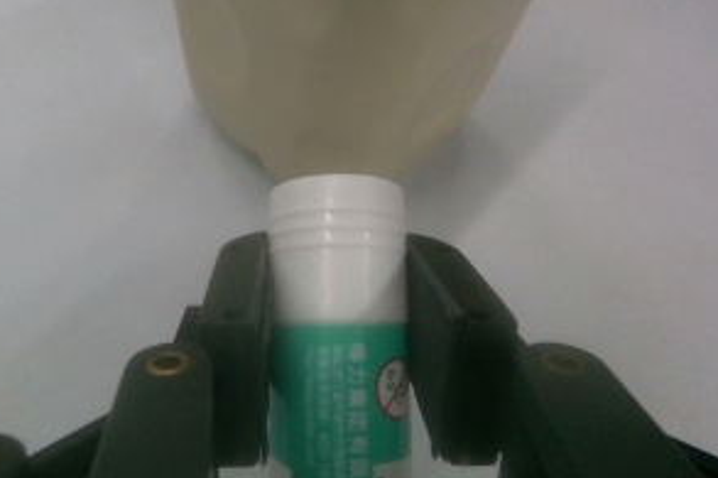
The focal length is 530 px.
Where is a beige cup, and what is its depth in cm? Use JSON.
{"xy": [344, 42], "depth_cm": 10.8}
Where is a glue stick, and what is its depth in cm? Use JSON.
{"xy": [339, 422], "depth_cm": 7.5}
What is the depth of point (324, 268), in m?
0.085
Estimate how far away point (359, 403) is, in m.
0.076
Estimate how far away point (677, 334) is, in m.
0.158
